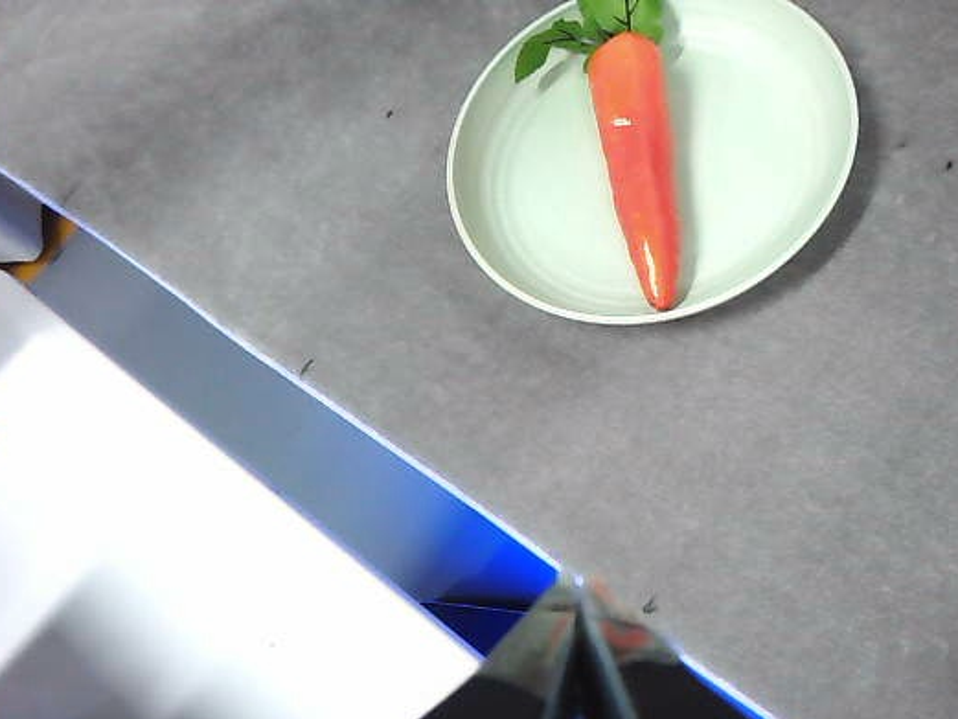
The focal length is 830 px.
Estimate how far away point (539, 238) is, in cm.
42.1
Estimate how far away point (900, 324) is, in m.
0.365
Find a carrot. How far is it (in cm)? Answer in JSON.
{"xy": [616, 35], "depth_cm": 41.9}
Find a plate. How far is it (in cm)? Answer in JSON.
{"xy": [760, 83], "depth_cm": 41.6}
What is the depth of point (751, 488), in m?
0.358
